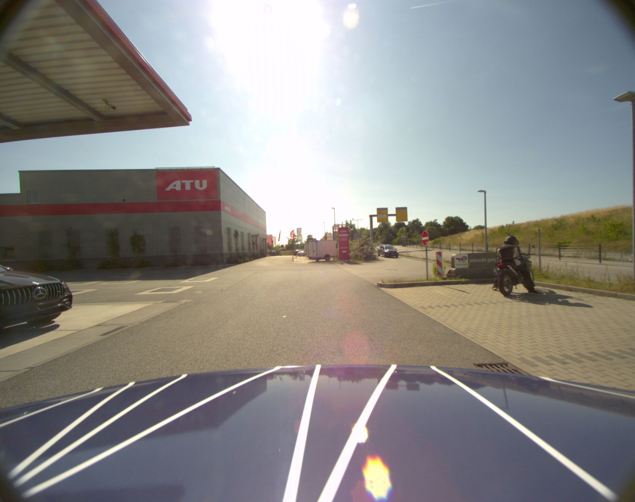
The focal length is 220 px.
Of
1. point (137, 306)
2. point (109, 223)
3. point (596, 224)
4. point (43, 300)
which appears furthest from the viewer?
point (596, 224)

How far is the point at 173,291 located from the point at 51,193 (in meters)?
22.2

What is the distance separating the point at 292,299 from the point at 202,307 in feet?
8.87

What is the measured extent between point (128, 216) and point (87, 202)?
3749mm

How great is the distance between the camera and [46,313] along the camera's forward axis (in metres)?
4.58

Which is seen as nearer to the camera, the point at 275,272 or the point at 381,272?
the point at 381,272

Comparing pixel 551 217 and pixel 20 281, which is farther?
pixel 551 217

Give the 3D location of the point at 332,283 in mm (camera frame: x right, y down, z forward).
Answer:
(611, 1389, 10258)

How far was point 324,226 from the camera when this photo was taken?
56317mm

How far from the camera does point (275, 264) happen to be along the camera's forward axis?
22.5 meters

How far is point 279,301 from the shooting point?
7.18m

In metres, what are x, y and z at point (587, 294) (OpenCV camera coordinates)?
(7.19, 1.09, 5.96)

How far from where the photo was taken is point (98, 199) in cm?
2049

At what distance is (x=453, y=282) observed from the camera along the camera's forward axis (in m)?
8.74

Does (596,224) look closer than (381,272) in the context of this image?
No

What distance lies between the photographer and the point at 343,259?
76.8 ft

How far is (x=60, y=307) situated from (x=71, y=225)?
918 inches

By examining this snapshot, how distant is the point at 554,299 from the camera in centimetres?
614

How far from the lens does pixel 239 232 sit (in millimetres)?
26708

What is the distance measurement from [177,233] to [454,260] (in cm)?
2235

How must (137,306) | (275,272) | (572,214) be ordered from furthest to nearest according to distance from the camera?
(572,214), (275,272), (137,306)

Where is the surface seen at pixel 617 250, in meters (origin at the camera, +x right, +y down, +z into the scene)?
(27.55, -0.24, 20.58)

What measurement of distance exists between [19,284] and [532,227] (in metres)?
50.6
